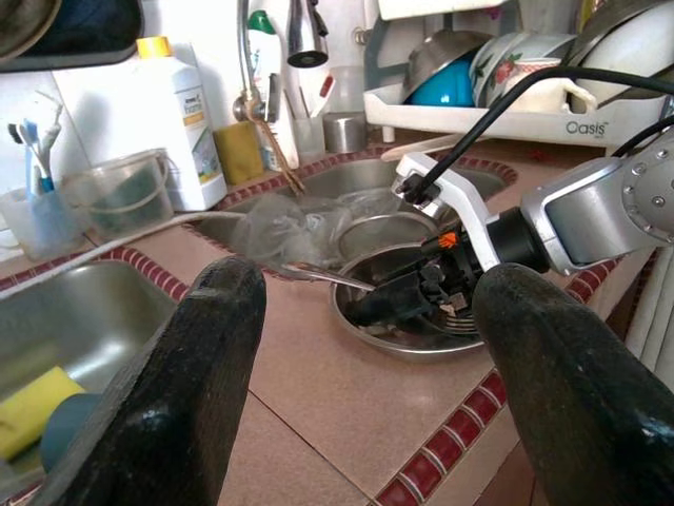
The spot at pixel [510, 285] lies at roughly 9 cm from the camera.
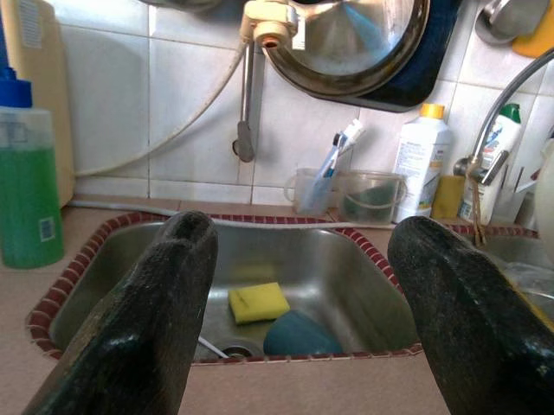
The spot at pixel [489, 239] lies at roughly 70 cm from the camera.
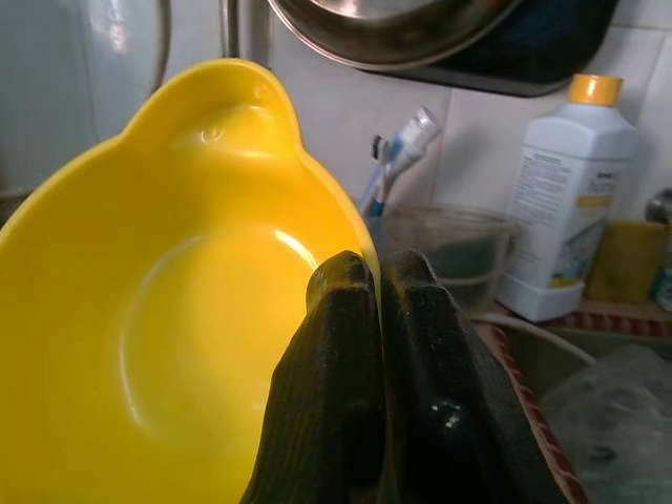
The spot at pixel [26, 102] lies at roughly 45 cm from the camera.
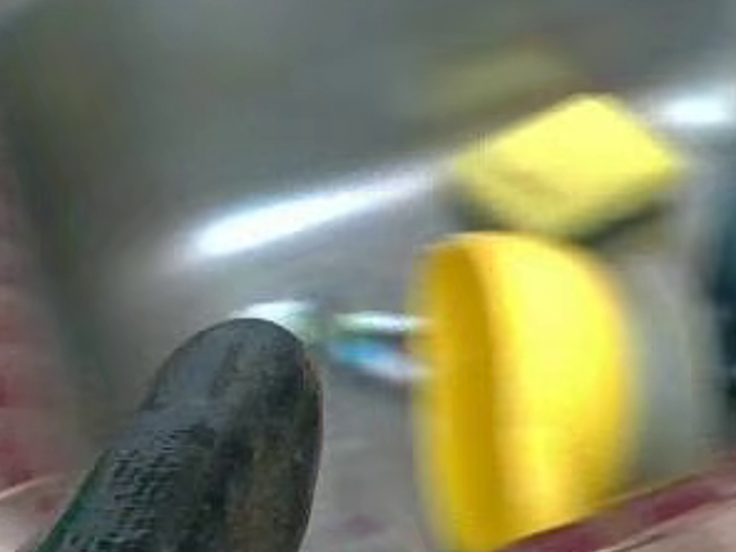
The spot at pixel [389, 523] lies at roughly 34 cm from the camera.
